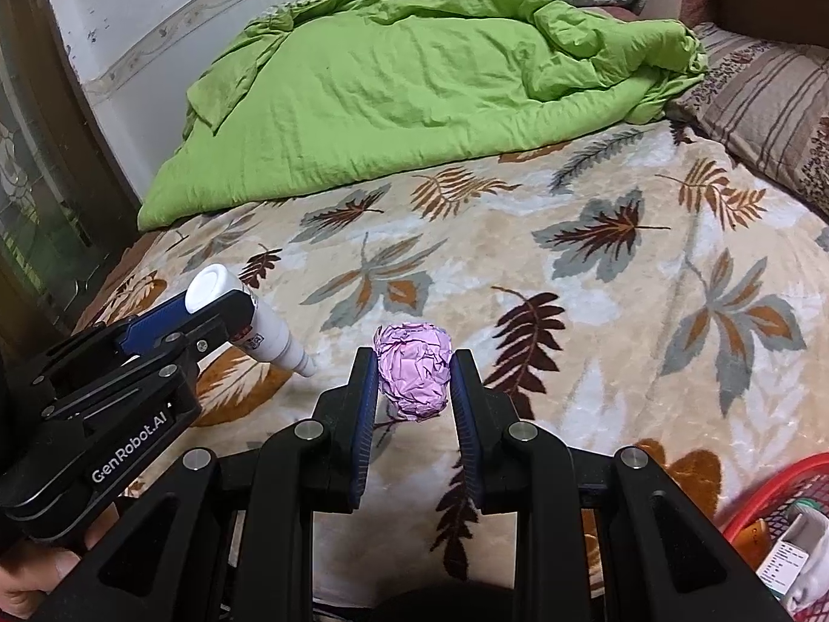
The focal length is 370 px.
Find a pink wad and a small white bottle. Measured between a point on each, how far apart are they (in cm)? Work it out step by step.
Pink wad: pixel (411, 351), depth ≈ 11.5 cm
Small white bottle: pixel (266, 340), depth ≈ 18.7 cm
Difference across the image ≈ 7.9 cm
Depth difference = 18.7 - 11.5 = 7.2 cm
Straight-line distance = √(difference across the image² + depth difference²) = √(7.9² + 7.2²) = 10.7 cm
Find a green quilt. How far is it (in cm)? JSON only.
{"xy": [442, 58], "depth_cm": 63.7}
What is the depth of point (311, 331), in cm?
36.8
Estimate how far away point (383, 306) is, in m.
0.372
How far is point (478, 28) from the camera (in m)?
0.624
